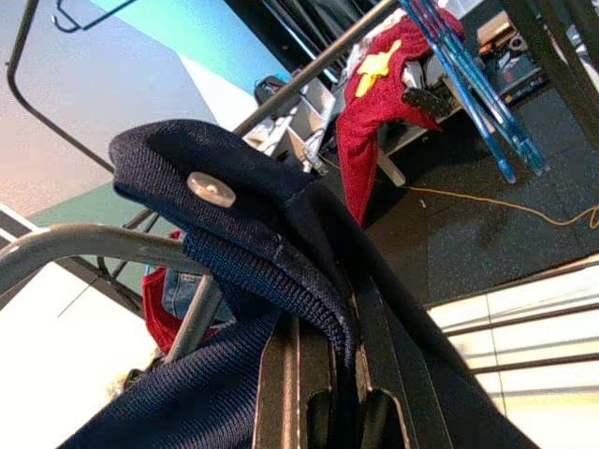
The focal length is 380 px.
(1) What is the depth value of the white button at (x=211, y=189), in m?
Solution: 0.08 meters.
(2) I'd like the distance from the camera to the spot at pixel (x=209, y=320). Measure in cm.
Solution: 11 centimeters.
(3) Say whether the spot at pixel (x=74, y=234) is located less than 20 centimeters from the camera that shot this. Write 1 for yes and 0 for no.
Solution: 1
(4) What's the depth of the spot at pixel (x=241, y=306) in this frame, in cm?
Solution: 9 centimeters.
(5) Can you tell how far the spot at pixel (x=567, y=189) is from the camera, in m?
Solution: 1.08 meters.
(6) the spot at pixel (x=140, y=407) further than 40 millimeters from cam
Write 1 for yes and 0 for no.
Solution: 1
